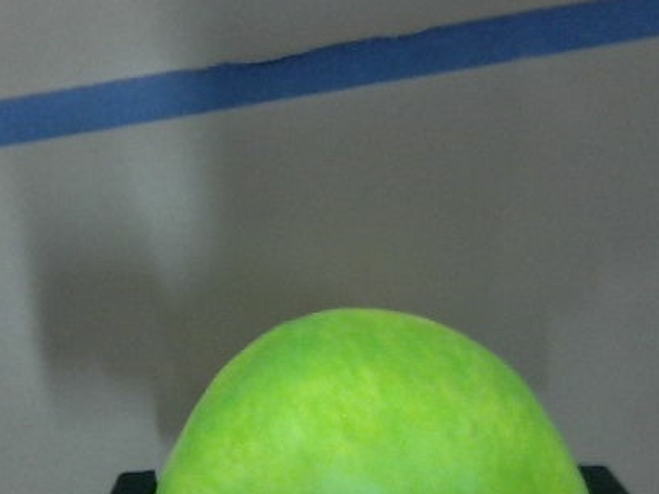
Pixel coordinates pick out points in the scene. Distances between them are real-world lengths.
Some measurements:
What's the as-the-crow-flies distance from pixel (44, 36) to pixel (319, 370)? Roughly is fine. 95 mm.
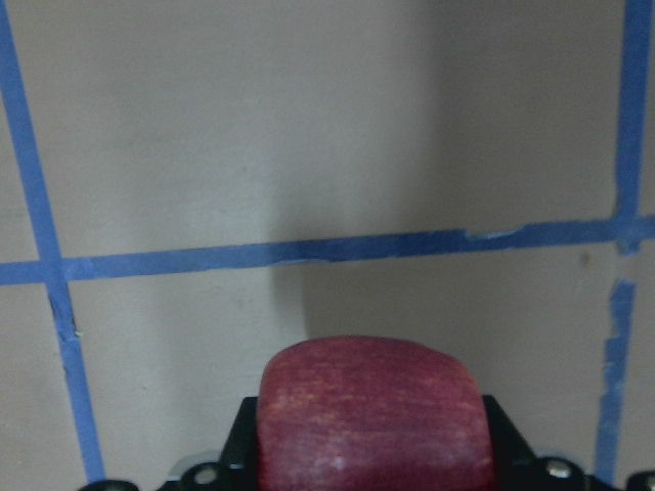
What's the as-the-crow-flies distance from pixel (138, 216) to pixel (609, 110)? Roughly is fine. 192 mm.
